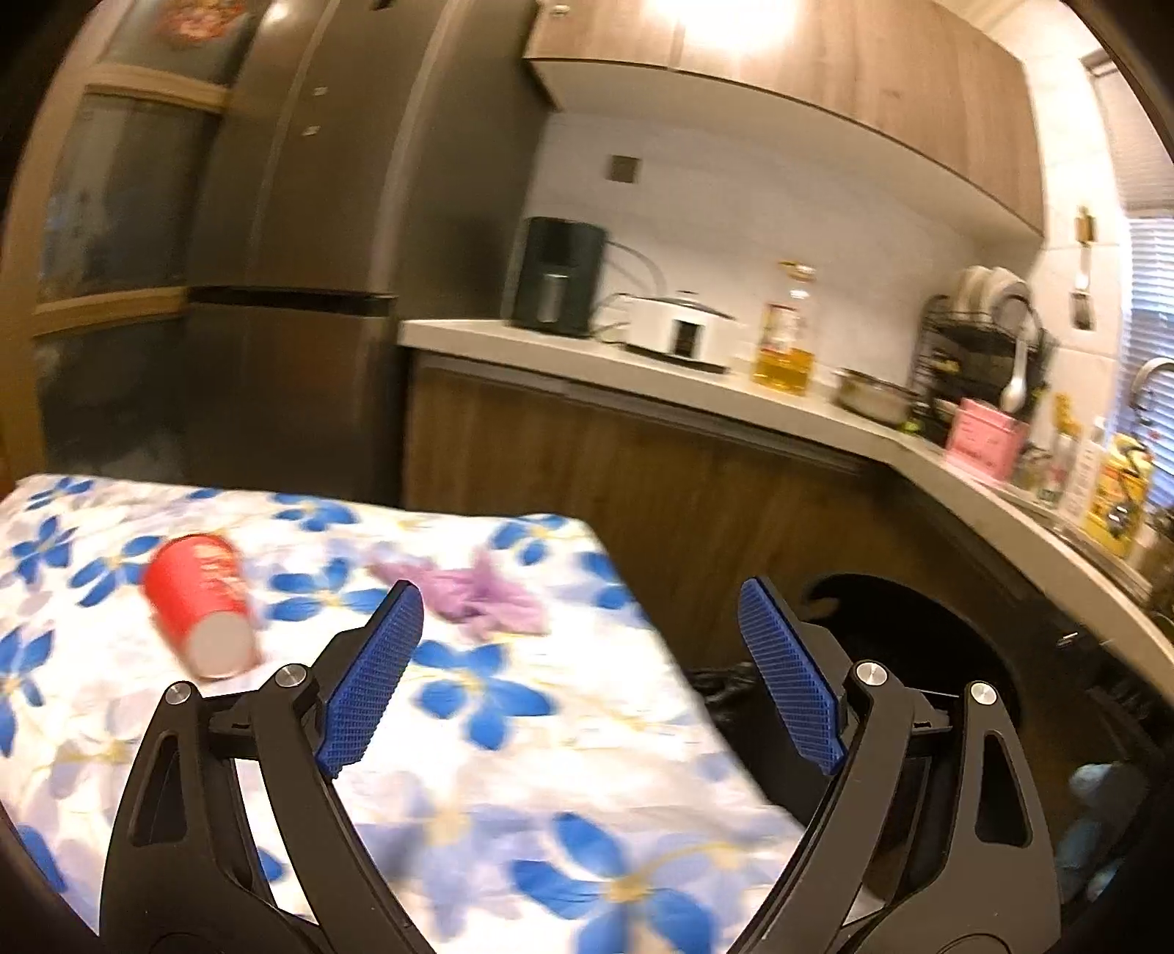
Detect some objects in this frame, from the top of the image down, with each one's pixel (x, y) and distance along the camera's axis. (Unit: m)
gray refrigerator: [368, 170]; 0.599 m
black air fryer: [560, 268]; 1.023 m
white toaster: [681, 329]; 0.944 m
cooking oil bottle: [784, 361]; 1.012 m
metal pot: [886, 403]; 0.963 m
purple cloth: [478, 598]; 0.323 m
black trash can: [931, 649]; 0.296 m

